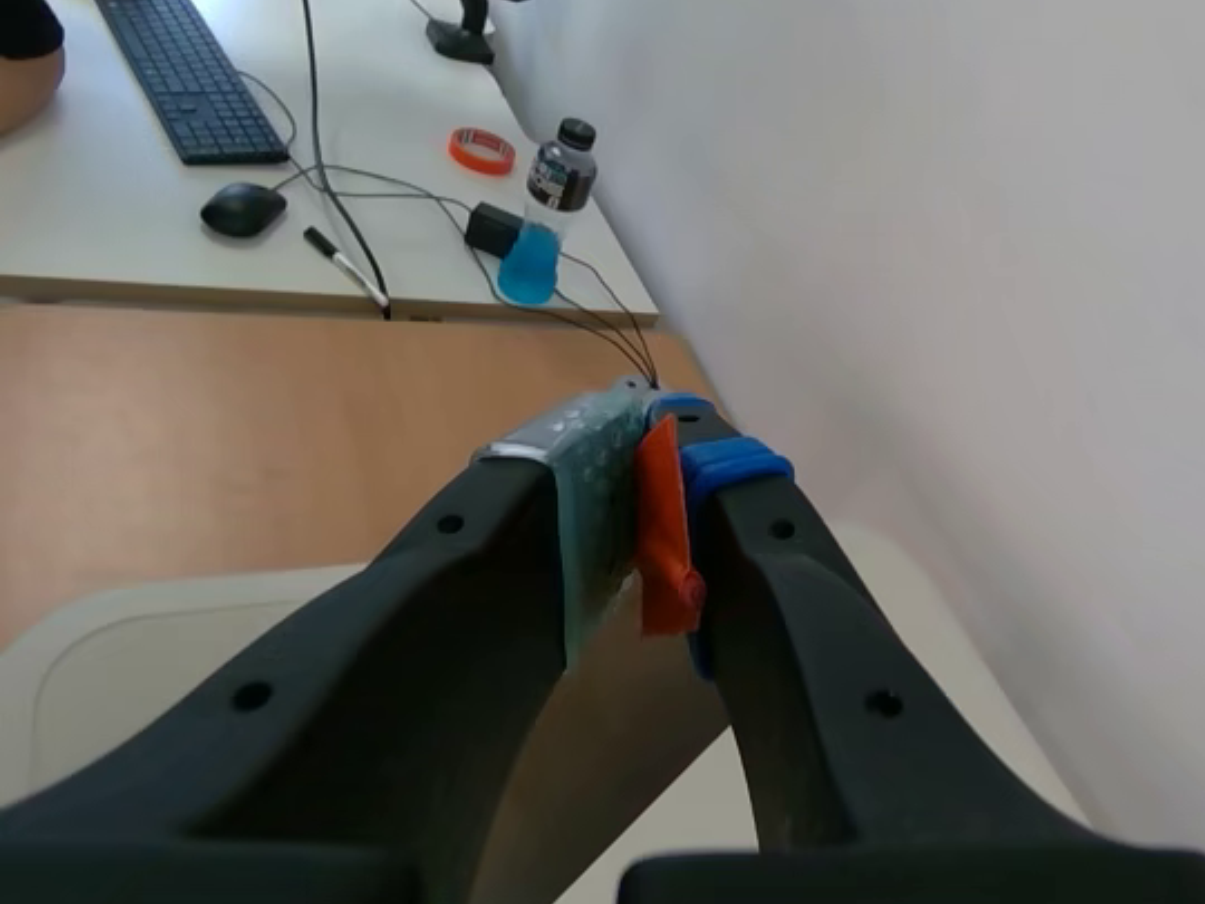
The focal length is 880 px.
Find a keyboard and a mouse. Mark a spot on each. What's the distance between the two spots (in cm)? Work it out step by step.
Keyboard: at (215, 126), depth ≈ 100.1 cm
Mouse: at (239, 210), depth ≈ 89.7 cm
Gap across the image ≈ 15.1 cm
Depth gap = 100.1 − 89.7 = 10.4 cm
Distance = √(gap across the image² + depth gap²) = √(15.1² + 10.4²) = 18.3 cm
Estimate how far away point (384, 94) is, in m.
1.232
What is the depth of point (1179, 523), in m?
0.616
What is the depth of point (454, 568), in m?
0.082
